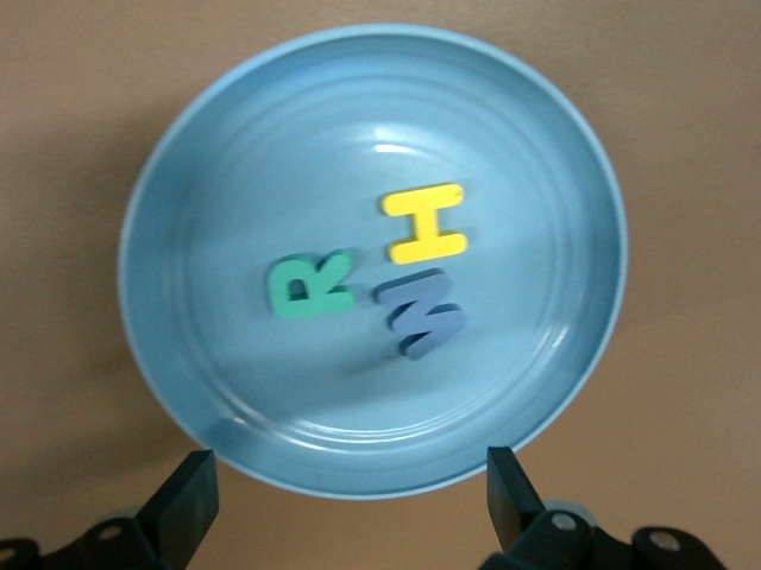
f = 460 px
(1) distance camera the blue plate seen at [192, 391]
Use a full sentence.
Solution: The estimated depth of the blue plate seen at [192, 391] from the camera is 191 mm.
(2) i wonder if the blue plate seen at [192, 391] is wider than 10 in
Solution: No.
